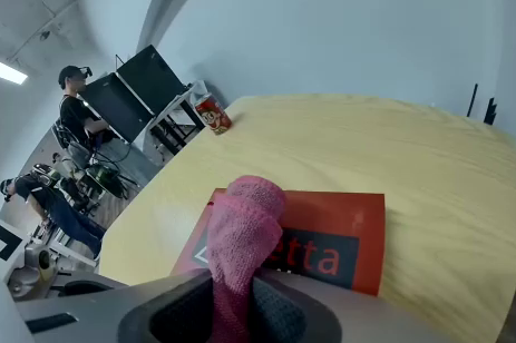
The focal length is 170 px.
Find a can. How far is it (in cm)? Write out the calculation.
Position in the image: (207, 107)
Edge pixels: (202, 99), (224, 131)
Size in the image = √((224 − 202)² + (131 − 99)²) = 39 px
Physical size ≈ 8.6 cm
Distance = focal length × physical size ÷ size in the image = 170 × 8.6 ÷ 39 = 37.5 cm
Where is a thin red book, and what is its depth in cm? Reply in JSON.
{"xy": [331, 241], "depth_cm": 9.9}
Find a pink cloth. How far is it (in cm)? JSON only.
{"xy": [244, 232], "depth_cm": 9.4}
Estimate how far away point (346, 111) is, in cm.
21.5
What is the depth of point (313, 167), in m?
0.189
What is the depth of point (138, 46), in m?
1.495
